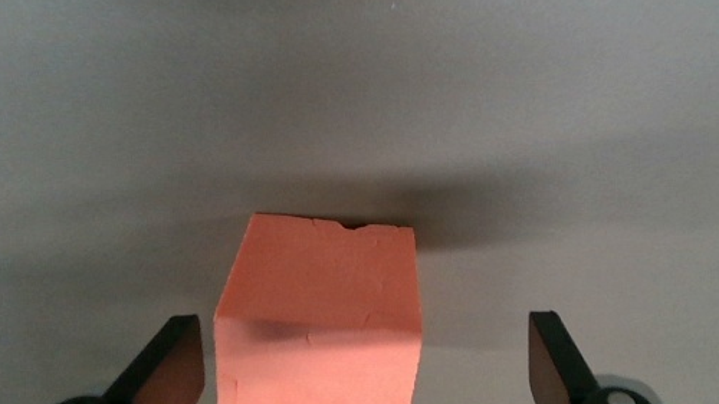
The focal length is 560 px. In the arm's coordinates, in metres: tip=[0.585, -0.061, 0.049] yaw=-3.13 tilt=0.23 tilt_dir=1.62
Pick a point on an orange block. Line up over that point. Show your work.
Orange block: pixel (317, 340)
Going straight down, the gripper lands at: (367, 312)
Offset right in the picture ≈ -0.014 m
Offset up in the picture ≈ -0.003 m
Picture right, in the arm's axes = (cos(yaw), sin(yaw)) = (cos(-3.13), sin(-3.13)) = (-1.000, -0.012)
Picture up, in the arm's axes = (-sin(yaw), cos(yaw)) = (0.012, -1.000)
Move = offset right × picture right + offset up × picture up = -0.014 × (-1.000, -0.012) + (-0.003) × (0.012, -1.000) = (0.014, 0.003) m
Target = tip + move = (0.585, -0.061) + (0.014, 0.003) = (0.599, -0.058) m
Length of the move = √(0.014² + 0.003²) = 0.014 m
Lined up before moving (within 0.02 m)? 0.014 < 0.02, so yes
